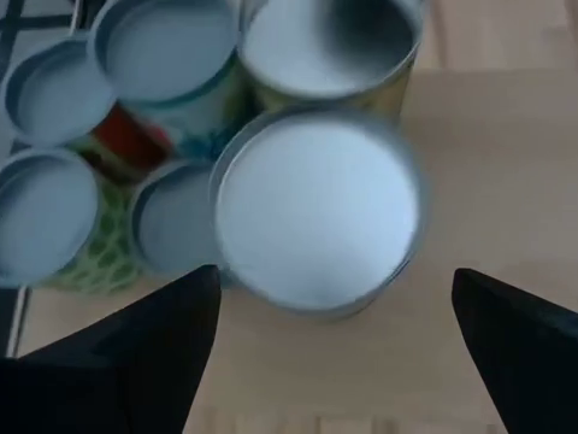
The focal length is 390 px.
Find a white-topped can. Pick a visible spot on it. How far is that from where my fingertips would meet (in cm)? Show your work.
Where the fingertips would meet: pixel (346, 289), depth ≈ 11.0 cm
White-topped can: pixel (317, 211), depth ≈ 11.7 cm
Ahead = object depth - fingertip depth = 11.7 - 11.0 = 0.7 cm
Right of the fingertips ≈ -0.8 cm
Down from the fingertips ≈ -2.2 cm
Straight-line distance = √(ahead² + right² + down²) = √(0.7² + (-0.8)² + (-2.2)²) = 2.4 cm
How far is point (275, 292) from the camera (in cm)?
11.5
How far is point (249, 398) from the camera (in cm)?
19.6
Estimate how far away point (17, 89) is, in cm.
19.3
